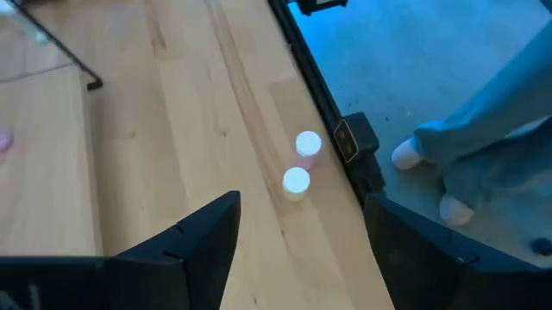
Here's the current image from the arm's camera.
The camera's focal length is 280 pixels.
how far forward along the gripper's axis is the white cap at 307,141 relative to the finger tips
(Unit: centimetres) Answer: That'd be 18.6cm.
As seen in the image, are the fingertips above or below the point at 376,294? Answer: In the image, the fingertips are above the point at 376,294.
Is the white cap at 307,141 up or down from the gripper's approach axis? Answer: Go down.
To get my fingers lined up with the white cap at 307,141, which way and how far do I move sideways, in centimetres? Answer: 1.9cm right, roughly.
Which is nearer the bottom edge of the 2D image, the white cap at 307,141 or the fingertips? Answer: The fingertips are closer to the bottom edge than the white cap at 307,141.
